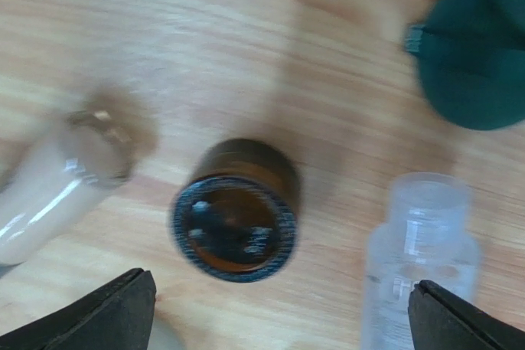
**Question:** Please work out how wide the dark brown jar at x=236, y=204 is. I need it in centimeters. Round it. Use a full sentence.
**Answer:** The estimated width of the dark brown jar at x=236, y=204 is 4cm.

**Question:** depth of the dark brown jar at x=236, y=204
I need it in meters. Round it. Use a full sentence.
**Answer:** In camera coordinates, the dark brown jar at x=236, y=204 has a depth of 0.17m.

